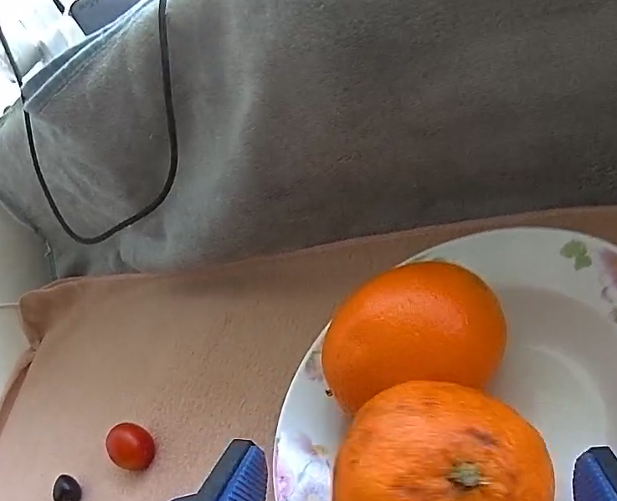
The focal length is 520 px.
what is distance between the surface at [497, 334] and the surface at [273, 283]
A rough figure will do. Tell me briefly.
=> About 7 inches.
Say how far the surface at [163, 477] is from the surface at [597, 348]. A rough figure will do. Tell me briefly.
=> About 10 inches, straight-line.
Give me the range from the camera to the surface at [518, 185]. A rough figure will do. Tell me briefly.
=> 9 inches, roughly.
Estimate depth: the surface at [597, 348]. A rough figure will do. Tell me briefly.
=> 7 inches or so.
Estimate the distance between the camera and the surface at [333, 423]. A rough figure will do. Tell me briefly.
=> I'd estimate 9 inches.
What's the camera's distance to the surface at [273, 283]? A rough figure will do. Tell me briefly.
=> About 13 inches.
